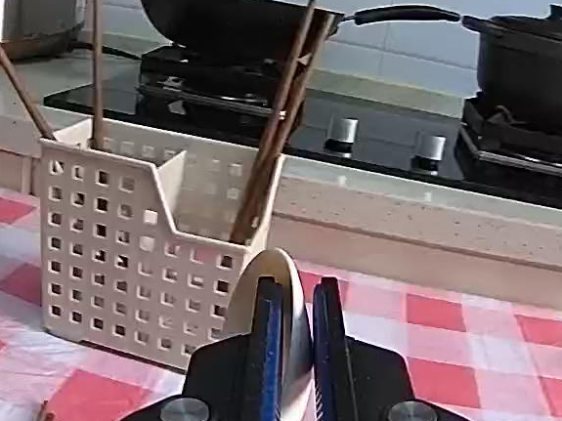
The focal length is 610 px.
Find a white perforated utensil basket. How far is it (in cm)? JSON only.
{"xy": [141, 269], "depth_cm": 37.3}
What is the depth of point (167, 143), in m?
0.43
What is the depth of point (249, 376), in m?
0.08
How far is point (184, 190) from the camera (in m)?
0.44
